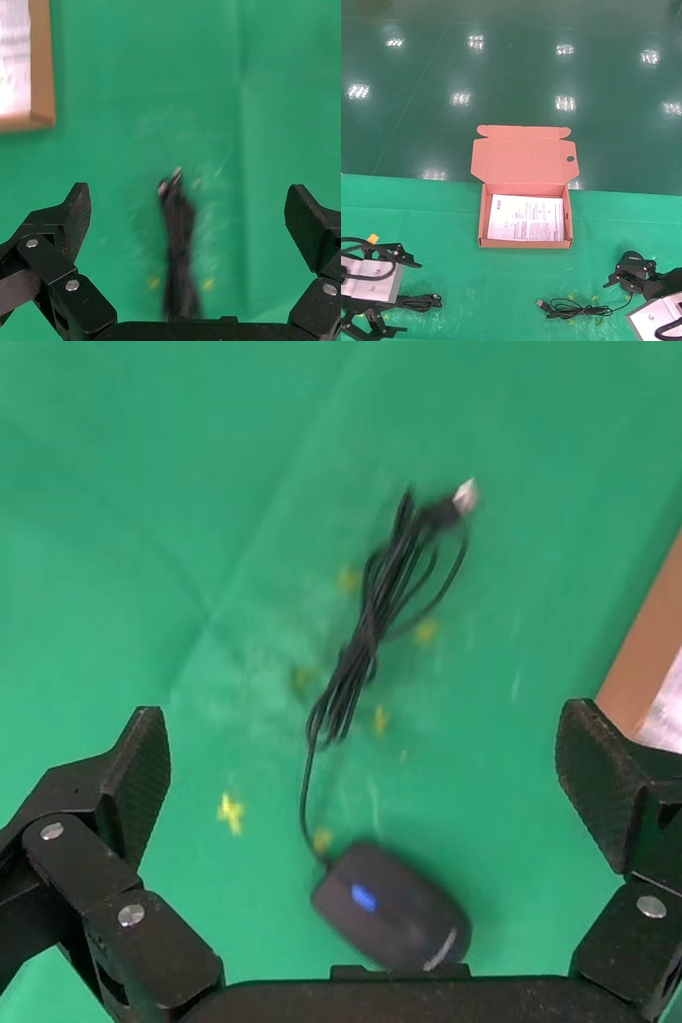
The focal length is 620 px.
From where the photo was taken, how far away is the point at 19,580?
11.50 inches

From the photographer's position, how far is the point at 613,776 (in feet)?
0.41

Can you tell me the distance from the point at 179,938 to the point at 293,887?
0.977ft

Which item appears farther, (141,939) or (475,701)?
(475,701)

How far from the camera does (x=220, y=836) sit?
0.34 meters

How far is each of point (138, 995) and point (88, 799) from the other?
0.04 m

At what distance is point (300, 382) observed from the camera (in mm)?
313

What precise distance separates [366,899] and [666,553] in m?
0.28

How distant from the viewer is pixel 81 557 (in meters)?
0.30

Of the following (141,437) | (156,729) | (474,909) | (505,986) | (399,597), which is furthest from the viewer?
(474,909)

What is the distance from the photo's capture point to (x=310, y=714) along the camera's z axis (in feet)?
1.11

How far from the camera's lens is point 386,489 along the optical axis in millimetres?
336

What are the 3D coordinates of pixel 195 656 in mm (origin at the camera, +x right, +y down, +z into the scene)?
(-76, -13, 323)

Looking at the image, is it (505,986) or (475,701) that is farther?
(475,701)

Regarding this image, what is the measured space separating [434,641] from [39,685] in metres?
0.21

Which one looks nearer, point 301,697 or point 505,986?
point 505,986

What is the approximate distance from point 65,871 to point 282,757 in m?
0.26

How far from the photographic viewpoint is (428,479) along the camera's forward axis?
1.122 ft

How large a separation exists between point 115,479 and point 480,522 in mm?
197

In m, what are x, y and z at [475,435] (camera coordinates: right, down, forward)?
(0.074, -0.136, 0.345)

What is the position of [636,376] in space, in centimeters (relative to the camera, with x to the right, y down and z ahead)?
(17.3, -17.9, 36.7)

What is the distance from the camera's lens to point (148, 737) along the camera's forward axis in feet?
0.43

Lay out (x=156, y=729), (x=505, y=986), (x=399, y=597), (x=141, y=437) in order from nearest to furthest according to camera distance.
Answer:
(x=505, y=986) → (x=156, y=729) → (x=141, y=437) → (x=399, y=597)
